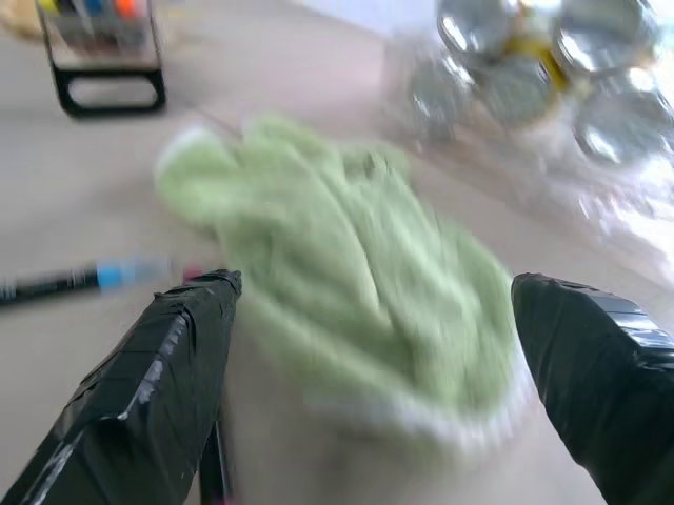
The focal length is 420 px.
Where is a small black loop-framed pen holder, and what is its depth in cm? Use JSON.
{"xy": [101, 42], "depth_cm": 30.4}
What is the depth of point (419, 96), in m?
0.32
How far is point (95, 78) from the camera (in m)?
0.31
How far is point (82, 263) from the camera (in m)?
0.21
